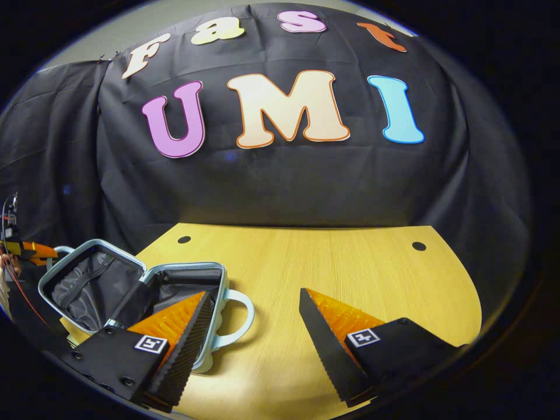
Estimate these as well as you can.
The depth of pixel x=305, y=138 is 572 mm.
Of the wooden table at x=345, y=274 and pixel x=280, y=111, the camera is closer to the wooden table at x=345, y=274.
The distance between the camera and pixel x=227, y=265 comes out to 533 mm.
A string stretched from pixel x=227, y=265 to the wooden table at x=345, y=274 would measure 350 mm.
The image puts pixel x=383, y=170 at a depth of 586 mm.
